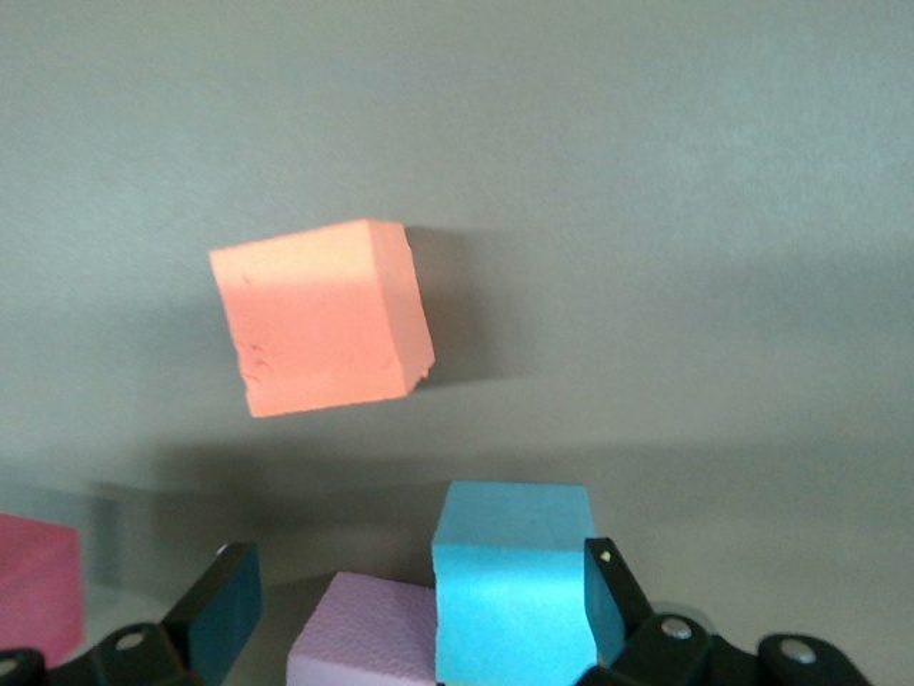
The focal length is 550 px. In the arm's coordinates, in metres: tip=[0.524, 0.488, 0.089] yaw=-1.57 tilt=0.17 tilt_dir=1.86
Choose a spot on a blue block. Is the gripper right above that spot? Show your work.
Blue block: pixel (509, 539)
Where the gripper would land: (466, 445)
Gap right in the image ≈ 0.023 m
Gap up in the image ≈ -0.013 m
Image right, in the arm's axes = (cos(yaw), sin(yaw)) = (cos(-1.57), sin(-1.57)) = (0.001, -1.000)
Image up, in the arm's axes = (-sin(yaw), cos(yaw)) = (1.000, 0.001)
Move = gap right × image right + gap up × image up = 0.023 × (0.001, -1.000) + (-0.013) × (1.000, 0.001) = (-0.013, -0.023) m
Target = tip + move = (0.524, 0.488) + (-0.013, -0.023) = (0.511, 0.465) m
Length of the move = √((-0.013)² + (-0.023)²) = 0.026 m
Lined up (within 0.02 m)? 0.026 ≥ 0.02, so no
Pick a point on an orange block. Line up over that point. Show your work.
Orange block: pixel (329, 327)
Where the gripper would land: (466, 445)
Gap right in the image ≈ -0.039 m
Gap up in the image ≈ 0.061 m
Image right, in the arm's axes = (cos(yaw), sin(yaw)) = (cos(-1.57), sin(-1.57)) = (0.001, -1.000)
Image up, in the arm's axes = (-sin(yaw), cos(yaw)) = (1.000, 0.001)
Move = gap right × image right + gap up × image up = -0.039 × (0.001, -1.000) + 0.061 × (1.000, 0.001) = (0.061, 0.039) m
Target = tip + move = (0.524, 0.488) + (0.061, 0.039) = (0.585, 0.527) m
Length of the move = √(0.061² + 0.039²) = 0.072 m
Lined up to begin with (within 0.02 m)? 0.072 ≥ 0.02, so no
